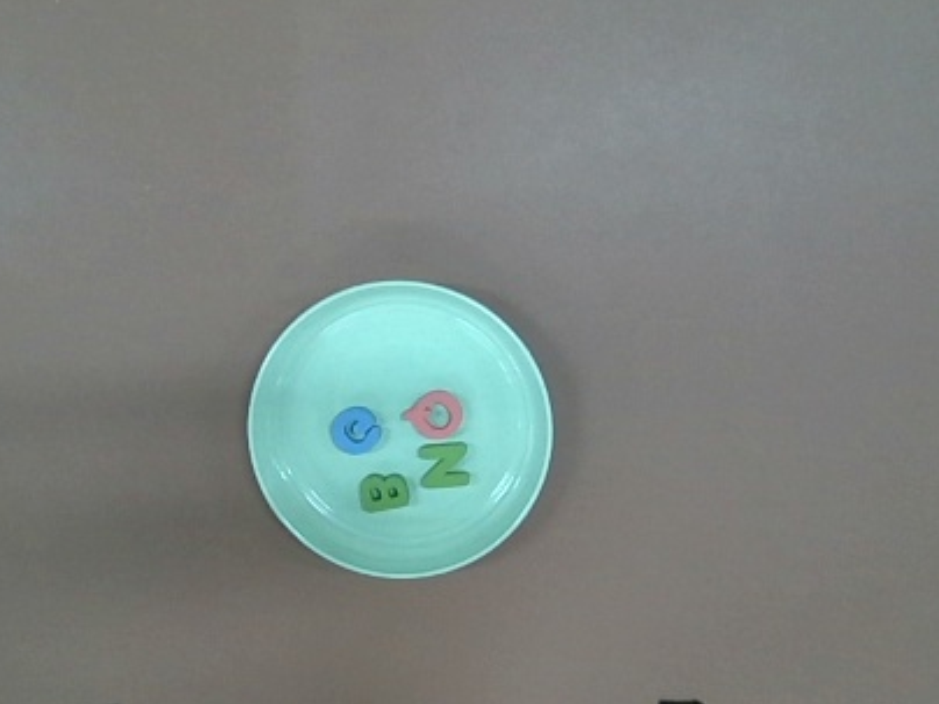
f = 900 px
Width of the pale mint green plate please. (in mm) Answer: Best guess: 200 mm.
